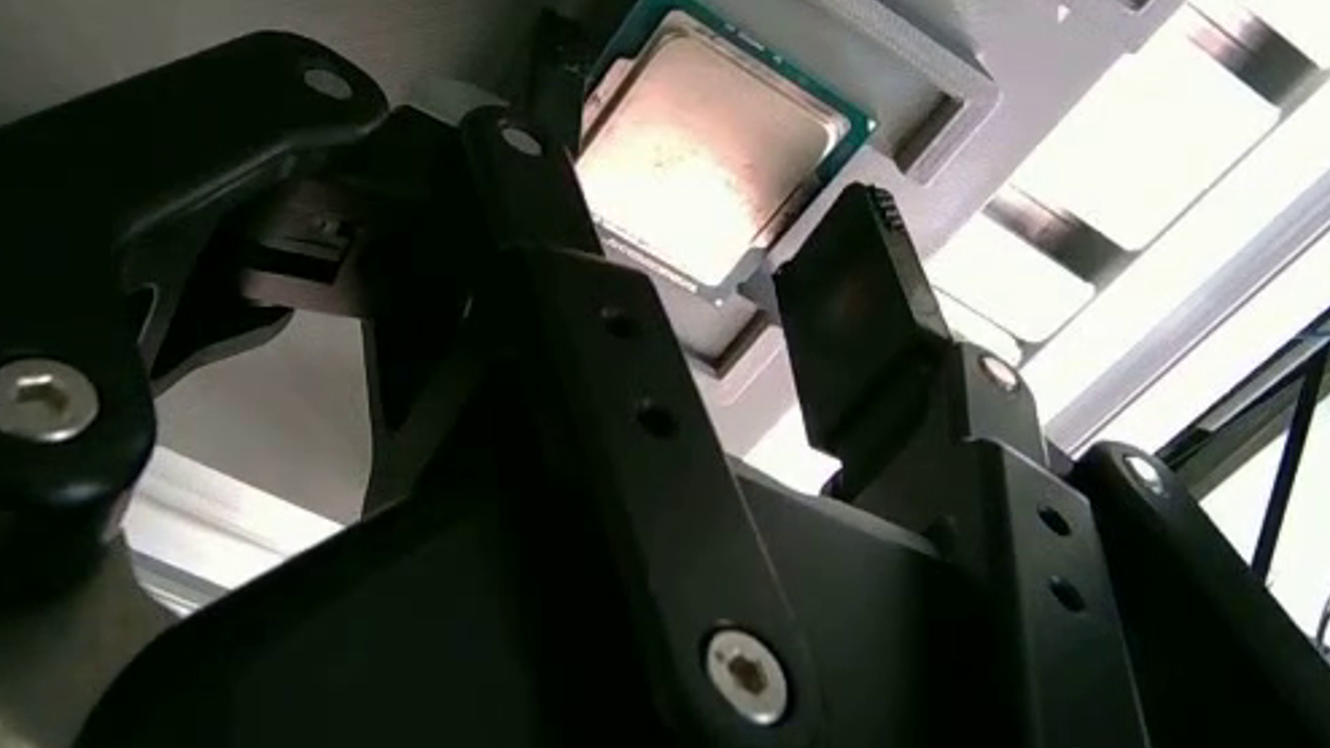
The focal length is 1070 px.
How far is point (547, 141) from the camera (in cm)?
11.5
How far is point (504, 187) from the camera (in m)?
0.103
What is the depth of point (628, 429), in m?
0.077
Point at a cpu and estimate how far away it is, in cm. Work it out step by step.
Location: (714, 130)
Opposite edges: (586, 77), (798, 216)
Size in pixels = √((798 − 586)² + (216 − 77)²) = 254 px
Actual size ≈ 3.6 cm
Depth = focal length × actual size ÷ size in pixels = 1070 × 3.6 ÷ 254 = 15.2 cm
